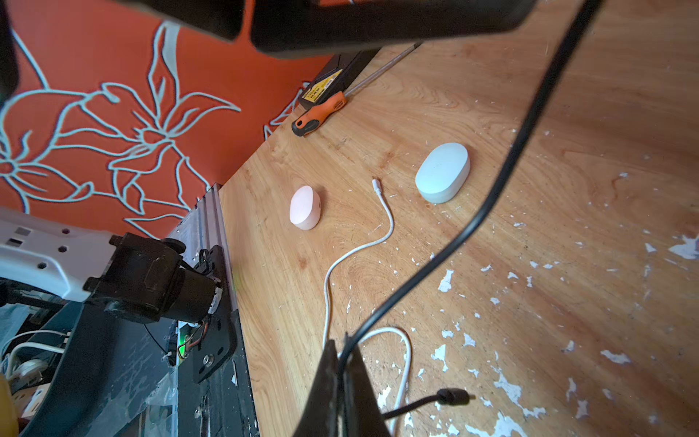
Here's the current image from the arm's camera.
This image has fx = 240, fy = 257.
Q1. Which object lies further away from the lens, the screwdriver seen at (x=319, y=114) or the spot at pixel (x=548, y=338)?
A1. The screwdriver seen at (x=319, y=114).

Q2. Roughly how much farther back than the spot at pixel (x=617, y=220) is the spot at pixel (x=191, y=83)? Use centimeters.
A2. Approx. 31.7 centimetres.

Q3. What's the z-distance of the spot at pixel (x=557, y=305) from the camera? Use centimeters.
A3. Approx. 16.9 centimetres.

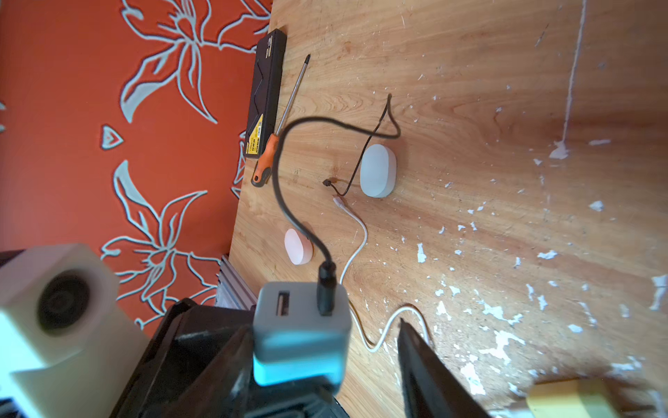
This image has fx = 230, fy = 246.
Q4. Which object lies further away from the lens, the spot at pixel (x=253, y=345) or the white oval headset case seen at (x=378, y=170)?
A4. The white oval headset case seen at (x=378, y=170).

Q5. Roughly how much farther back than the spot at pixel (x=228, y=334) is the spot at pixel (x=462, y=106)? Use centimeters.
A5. Approx. 11.5 centimetres.

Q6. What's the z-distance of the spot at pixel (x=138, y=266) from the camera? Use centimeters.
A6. Approx. 54.0 centimetres.

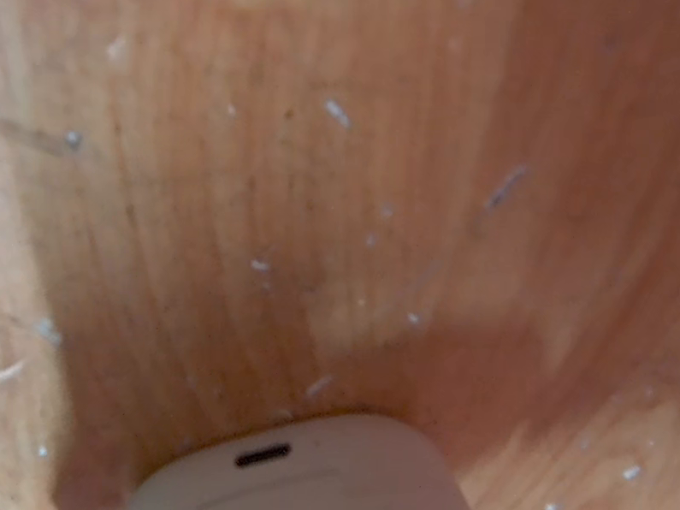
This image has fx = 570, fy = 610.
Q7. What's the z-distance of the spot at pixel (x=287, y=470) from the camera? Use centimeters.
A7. Approx. 8.4 centimetres.

